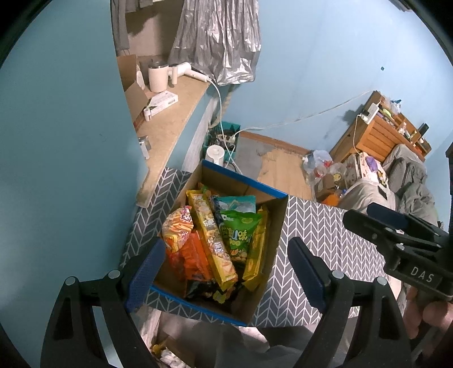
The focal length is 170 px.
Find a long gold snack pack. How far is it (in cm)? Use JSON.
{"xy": [219, 260], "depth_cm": 30.6}
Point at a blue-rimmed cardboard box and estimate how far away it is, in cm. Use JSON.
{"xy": [228, 183], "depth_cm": 43.6}
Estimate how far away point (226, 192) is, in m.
0.476
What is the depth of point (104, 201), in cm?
27.5
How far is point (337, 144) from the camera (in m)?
1.364
